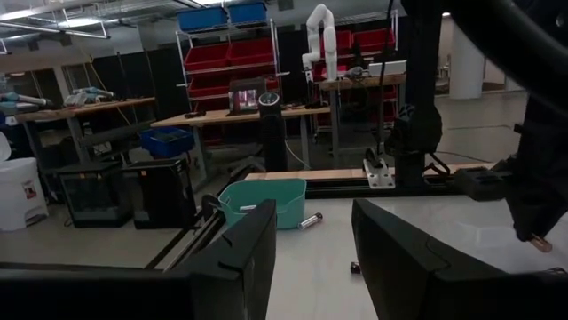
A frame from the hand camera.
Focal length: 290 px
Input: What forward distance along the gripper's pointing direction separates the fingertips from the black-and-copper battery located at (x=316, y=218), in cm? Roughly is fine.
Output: That'd be 35 centimeters.
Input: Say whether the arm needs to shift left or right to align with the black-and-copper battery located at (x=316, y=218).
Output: Right, I think.
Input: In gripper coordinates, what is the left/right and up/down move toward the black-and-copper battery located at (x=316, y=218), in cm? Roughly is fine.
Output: Go 4 centimeters right and 21 centimeters down.
